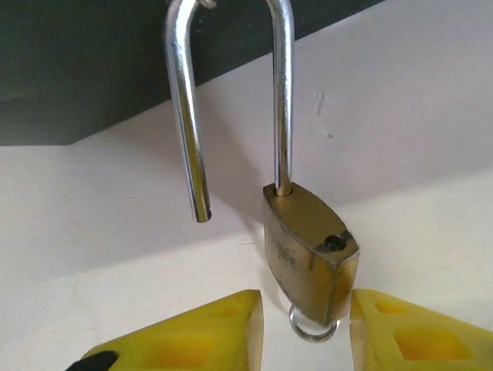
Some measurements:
[INFO] the padlock near 304,249 distance (gripper tips): 19 mm
